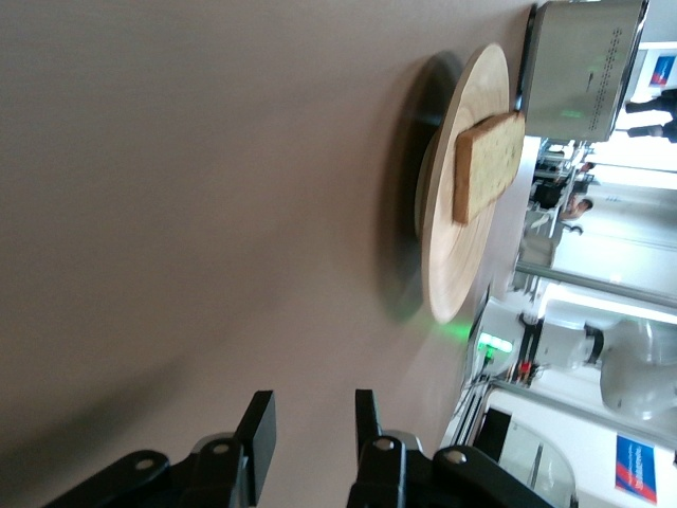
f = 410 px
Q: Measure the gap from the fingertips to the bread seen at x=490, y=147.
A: About 380 millimetres.
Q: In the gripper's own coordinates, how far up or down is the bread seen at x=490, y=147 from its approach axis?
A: Up by 158 millimetres.
